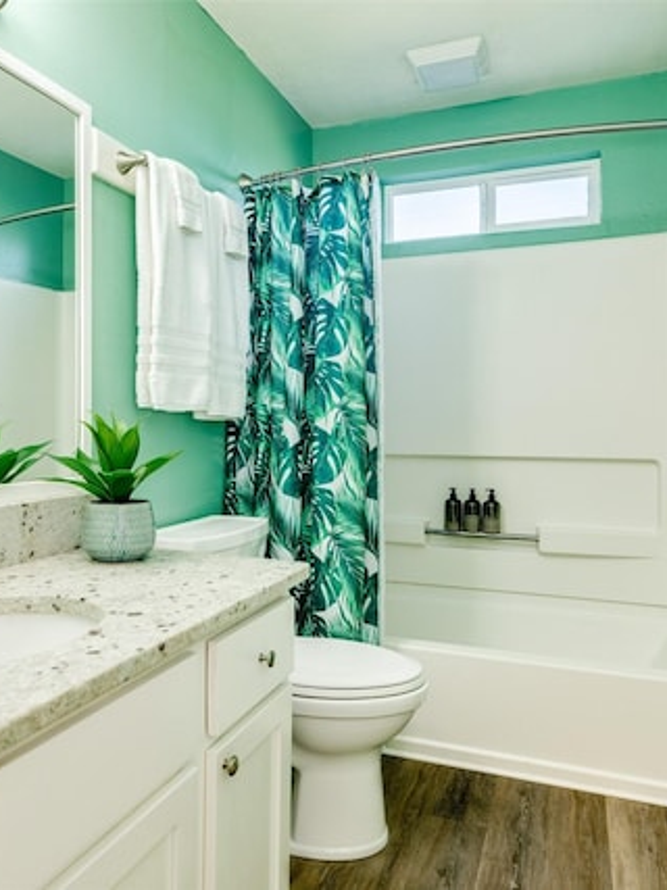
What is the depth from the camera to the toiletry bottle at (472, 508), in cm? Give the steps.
Edges: (472, 488), (471, 533)
Real size across the line of sight: about 19.1 cm
Apparent size = sqrt((472 - 471)^2 + (533 - 488)^2) = 45 px
Focal length: about 680 px
Depth = focal length * real size / apparent size = 680 * 19.1 / 45 = 288.6 cm
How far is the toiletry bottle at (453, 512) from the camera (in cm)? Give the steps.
Edges: (453, 487), (453, 532)
Real size across the line of sight: about 19.5 cm
Apparent size = 532 - 487 = 45 px
Depth = focal length * real size / apparent size = 680 * 19.5 / 45 = 294.7 cm
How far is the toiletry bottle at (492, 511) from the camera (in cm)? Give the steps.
Edges: (491, 488), (491, 534)
Real size across the line of sight: about 19.5 cm
Apparent size = 534 - 488 = 46 px
Depth = focal length * real size / apparent size = 680 * 19.5 / 46 = 288.3 cm
